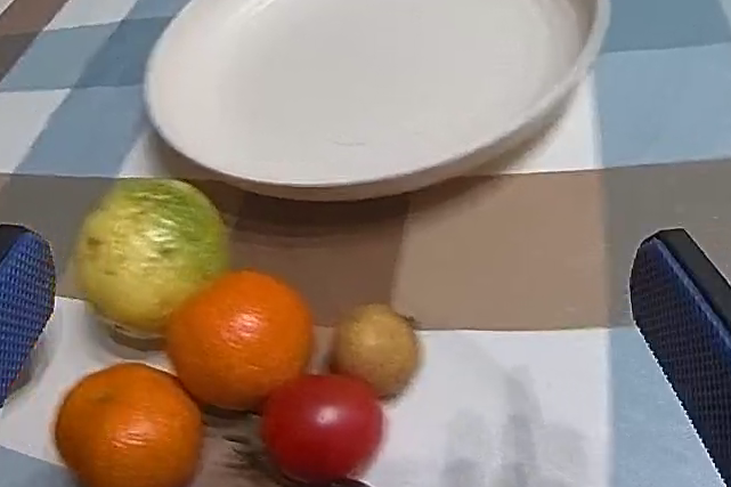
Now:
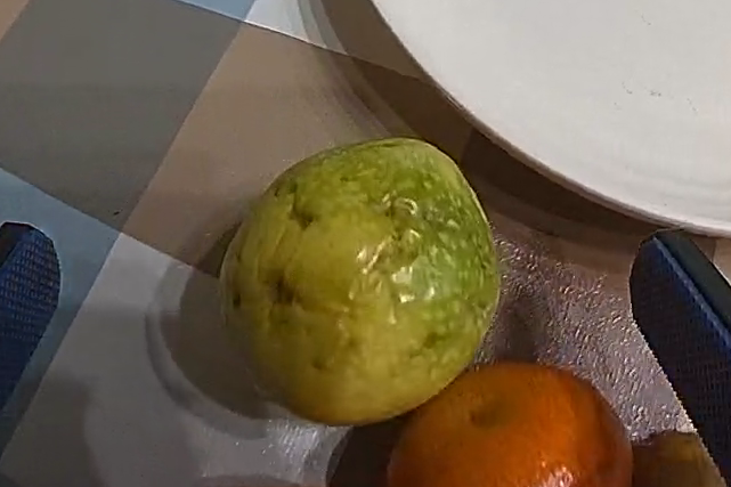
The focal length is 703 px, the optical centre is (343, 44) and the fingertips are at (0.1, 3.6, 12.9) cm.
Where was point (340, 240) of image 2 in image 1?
[113, 212]
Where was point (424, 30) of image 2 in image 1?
[204, 147]
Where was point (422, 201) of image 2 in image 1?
[156, 193]
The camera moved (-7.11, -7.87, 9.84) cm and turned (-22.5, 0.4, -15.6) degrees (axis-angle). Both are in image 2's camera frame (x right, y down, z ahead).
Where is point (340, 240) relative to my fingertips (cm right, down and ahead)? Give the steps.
Match in image 1: (113, 212)
Lens distortion: noticeable, but triangulation still works here
Without the rotation = (113, 212) rotated by (22.5, -0.4, 15.6) degrees = (108, -134)
Shift in y = -134 − 240 = -374 px
Pixels from centre = -134 − 44 = -178 px
Depth = (focal length × move down − pixels from centre × move ahead) / shift = (703 × (-7.87) − (-178) × 9.84) / (-374) = (-5532.61 − (-1751.52)) / (-374) = -3781.09 / (-374) = 10.1 cm
Right of the camera = (x − centre x) × depth / focal length = (340 − 343) × 10.1 / 703 = 0.0 cm
Down from the camera = (y − centre y) × depth / focal length = (240 − 44) × 10.1 / 703 = 2.8 cm
From the fingertips = (right, down, depth) − fingertips = (0.0, 2.8, 10.1) − (0.1, 3.6, 12.9) = (-0.1, -0.8, -2.8) cm
If I closed now, would that point be between the fingertips? maybe
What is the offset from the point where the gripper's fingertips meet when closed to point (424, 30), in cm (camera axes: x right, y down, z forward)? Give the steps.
Match in image 1: (204, 147)
Lens distortion: small
Without the rotation = (204, 147) rotated by (22.5, -0.4, 15.6) degrees = (210, -174)
Shift in x = 210 − 424 = -214 px
Pixels from centre = 210 − 343 = -133 px
Depth = (focal length × move right − pixels from centre × move ahead) / shift = (703 × (-7.11) − (-133) × 9.84) / (-214) = (-4998.33 − (-1308.72)) / (-214) = -3689.61 / (-214) = 17.2 cm
Right of the camera = (x − centre x) × depth / focal length = (424 − 343) × 17.2 / 703 = 2.0 cm
Down from the camera = (y − centre y) × depth / focal length = (30 − 44) × 17.2 / 703 = -0.3 cm
From the fingertips = (right, down, depth) − fingertips = (2.0, -0.3, 17.2) − (0.1, 3.6, 12.9) = (1.9, -3.9, 4.3) cm
If I closed now, would that point be between the fingertips? no
